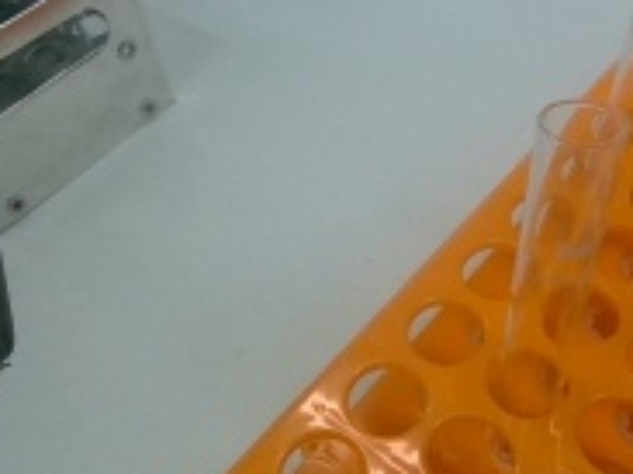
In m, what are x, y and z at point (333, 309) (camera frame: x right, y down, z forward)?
(0.006, 0.024, 0.250)

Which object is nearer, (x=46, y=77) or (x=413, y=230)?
(x=413, y=230)

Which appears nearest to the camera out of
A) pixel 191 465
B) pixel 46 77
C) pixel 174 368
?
pixel 191 465

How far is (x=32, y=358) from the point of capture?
25.6cm

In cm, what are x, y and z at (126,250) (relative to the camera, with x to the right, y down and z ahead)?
(-7.1, 0.5, 28.3)

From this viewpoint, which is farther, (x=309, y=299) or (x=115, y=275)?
(x=115, y=275)

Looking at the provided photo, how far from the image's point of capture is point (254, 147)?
1.021ft

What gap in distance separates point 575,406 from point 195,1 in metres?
0.310

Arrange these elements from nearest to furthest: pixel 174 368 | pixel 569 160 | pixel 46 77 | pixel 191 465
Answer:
1. pixel 569 160
2. pixel 191 465
3. pixel 174 368
4. pixel 46 77

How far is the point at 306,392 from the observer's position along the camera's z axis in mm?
176

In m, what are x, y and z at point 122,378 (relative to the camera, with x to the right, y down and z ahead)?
(-0.062, 0.046, 0.245)

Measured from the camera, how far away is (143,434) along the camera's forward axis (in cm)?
23.0

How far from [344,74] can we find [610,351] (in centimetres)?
20.0

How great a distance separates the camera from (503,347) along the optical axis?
0.173 m

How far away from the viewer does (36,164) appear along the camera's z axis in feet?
0.977

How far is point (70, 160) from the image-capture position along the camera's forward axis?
309 mm

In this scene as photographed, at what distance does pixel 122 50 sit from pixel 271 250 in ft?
0.355

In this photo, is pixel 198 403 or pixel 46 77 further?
pixel 46 77

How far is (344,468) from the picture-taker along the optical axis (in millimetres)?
164

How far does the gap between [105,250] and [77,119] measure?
0.059m

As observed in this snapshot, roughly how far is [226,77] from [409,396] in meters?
0.216

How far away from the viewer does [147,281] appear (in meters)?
0.271

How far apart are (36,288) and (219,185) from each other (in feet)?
0.258
